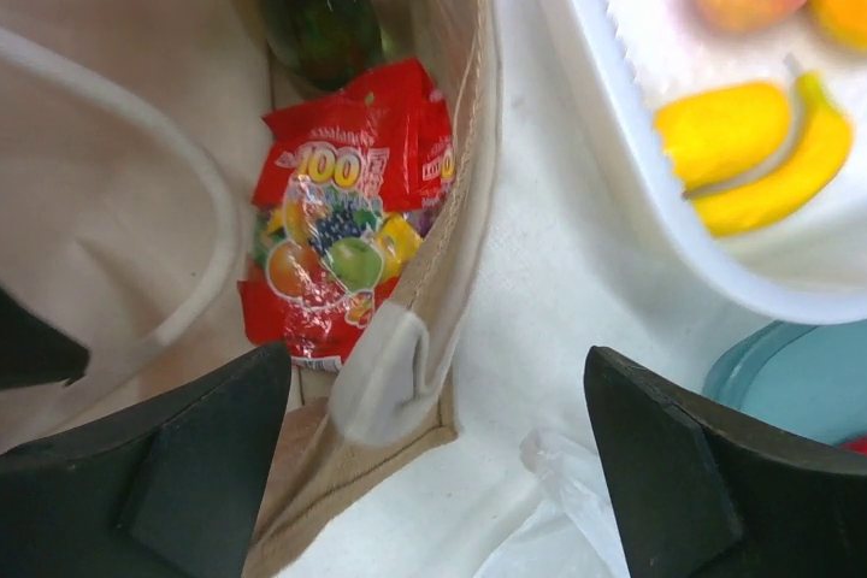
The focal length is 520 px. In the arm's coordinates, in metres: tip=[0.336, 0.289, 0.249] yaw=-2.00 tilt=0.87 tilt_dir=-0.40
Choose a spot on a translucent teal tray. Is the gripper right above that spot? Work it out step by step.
Translucent teal tray: at (838, 382)
Spot straight below the gripper: (450, 312)
Error right in the image ~ 0.290 m
Error up in the image ~ -0.052 m
Image right, in the arm's axes = (cos(yaw), sin(yaw)) = (cos(-2.00), sin(-2.00)) = (-0.416, -0.909)
Image up, in the arm's axes = (-sin(yaw), cos(yaw)) = (0.909, -0.416)
Move = error right * image right + error up * image up = 0.290 * (-0.416, -0.909) + (-0.052) * (0.909, -0.416) = (-0.168, -0.242) m
Target = tip + move = (0.336, 0.289) + (-0.168, -0.242) = (0.168, 0.047) m
Length of the move = sqrt((-0.168)**2 + (-0.242)**2) = 0.295 m
Lined up (within 0.02 m)? 0.295 >= 0.02, so no
